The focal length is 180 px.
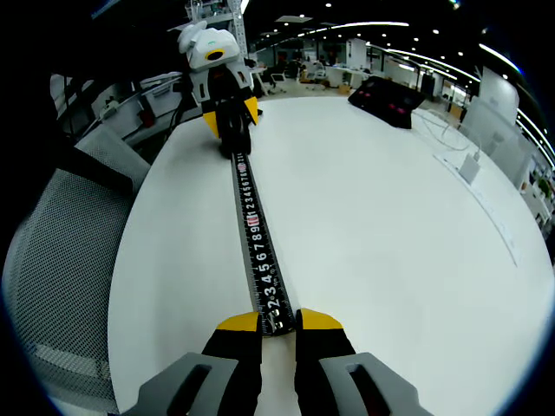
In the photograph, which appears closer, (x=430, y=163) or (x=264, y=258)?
(x=264, y=258)

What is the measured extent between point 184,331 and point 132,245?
13.6 centimetres

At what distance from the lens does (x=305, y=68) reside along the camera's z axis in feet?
10.814

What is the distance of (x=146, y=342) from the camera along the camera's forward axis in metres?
0.104

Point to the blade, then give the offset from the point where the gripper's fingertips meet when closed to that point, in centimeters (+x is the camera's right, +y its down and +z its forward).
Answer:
[257, 251], offset (-2.2, -3.6, 2.8)

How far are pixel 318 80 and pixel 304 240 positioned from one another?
4801 millimetres

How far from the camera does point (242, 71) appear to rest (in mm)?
220

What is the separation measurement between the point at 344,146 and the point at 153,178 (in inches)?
13.39

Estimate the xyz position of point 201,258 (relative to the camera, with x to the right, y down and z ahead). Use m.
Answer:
(-0.073, 0.035, 0.161)

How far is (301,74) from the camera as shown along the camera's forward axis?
3.434m

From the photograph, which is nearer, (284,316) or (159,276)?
(284,316)

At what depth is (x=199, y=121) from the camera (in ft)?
1.508

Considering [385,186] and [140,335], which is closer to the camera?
[140,335]

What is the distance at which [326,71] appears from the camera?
10.391ft

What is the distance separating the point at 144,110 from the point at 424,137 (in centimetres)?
146.7

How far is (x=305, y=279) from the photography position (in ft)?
0.467

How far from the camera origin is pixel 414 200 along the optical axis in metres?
0.189

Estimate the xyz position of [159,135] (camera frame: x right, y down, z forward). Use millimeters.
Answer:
(-737, -529, 863)
